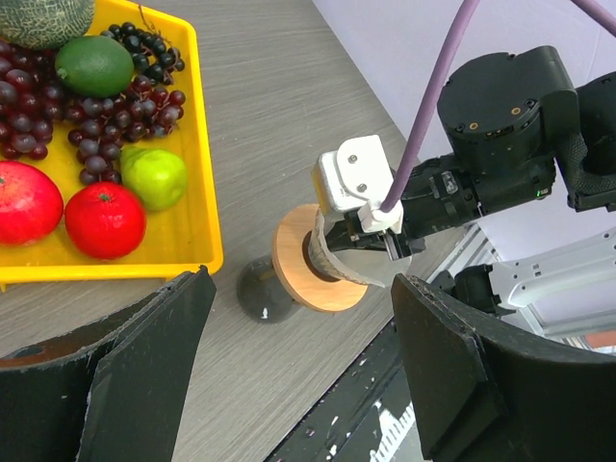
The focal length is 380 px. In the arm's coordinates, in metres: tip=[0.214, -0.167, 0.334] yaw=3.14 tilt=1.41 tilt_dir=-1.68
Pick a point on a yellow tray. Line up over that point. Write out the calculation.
Yellow tray: at (183, 241)
Going straight down, the gripper lands at: (141, 377)
Error right in the picture ≈ 0.018 m
Error up in the picture ≈ 0.161 m
Picture right, in the arm's axes = (cos(yaw), sin(yaw)) = (cos(3.14), sin(3.14)) = (-1.000, 0.002)
Picture up, in the arm's axes = (-sin(yaw), cos(yaw)) = (-0.002, -1.000)
Move = error right · picture right + error up · picture up = 0.018 · (-1.000, 0.002) + 0.161 · (-0.002, -1.000) = (-0.018, -0.161) m
Target = tip + move = (0.214, -0.167) + (-0.018, -0.161) = (0.196, -0.328) m
Length of the move = √((-0.018)² + (-0.161)²) = 0.162 m
Lined up before the move (within 0.02 m)? 0.162 ≥ 0.02, so no
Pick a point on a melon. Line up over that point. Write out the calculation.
Melon: at (35, 24)
Going straight down, the gripper lands at: (141, 377)
Error right in the picture ≈ -0.177 m
Error up in the picture ≈ 0.302 m
Picture right, in the arm's axes = (cos(yaw), sin(yaw)) = (cos(3.14), sin(3.14)) = (-1.000, 0.002)
Picture up, in the arm's axes = (-sin(yaw), cos(yaw)) = (-0.002, -1.000)
Move = error right · picture right + error up · picture up = -0.177 · (-1.000, 0.002) + 0.302 · (-0.002, -1.000) = (0.176, -0.302) m
Target = tip + move = (0.214, -0.167) + (0.176, -0.302) = (0.390, -0.469) m
Length of the move = √(0.176² + (-0.302)²) = 0.350 m
Lined up before the move (within 0.02 m)? 0.350 ≥ 0.02, so no
